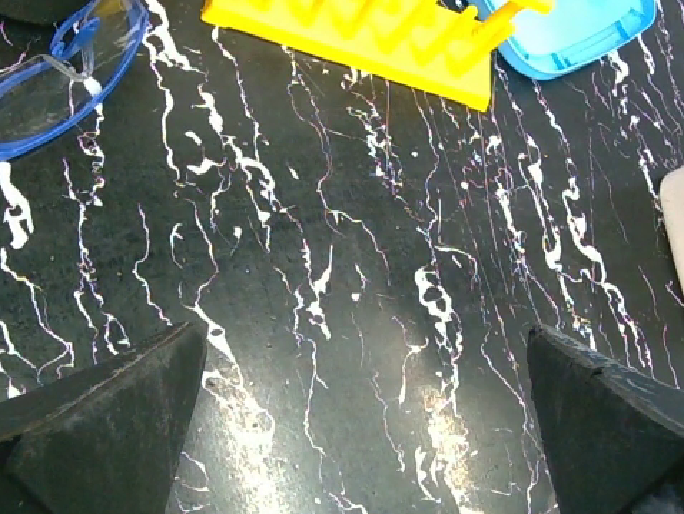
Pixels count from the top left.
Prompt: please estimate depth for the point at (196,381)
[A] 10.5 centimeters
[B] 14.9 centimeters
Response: B

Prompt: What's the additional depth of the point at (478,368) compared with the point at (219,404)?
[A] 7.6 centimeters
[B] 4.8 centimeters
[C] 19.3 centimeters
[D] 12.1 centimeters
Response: A

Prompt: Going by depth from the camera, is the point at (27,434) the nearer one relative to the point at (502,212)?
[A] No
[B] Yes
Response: B

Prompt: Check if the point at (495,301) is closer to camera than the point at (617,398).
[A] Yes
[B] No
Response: B

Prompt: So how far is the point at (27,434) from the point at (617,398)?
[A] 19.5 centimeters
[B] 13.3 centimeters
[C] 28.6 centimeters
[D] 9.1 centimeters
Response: D

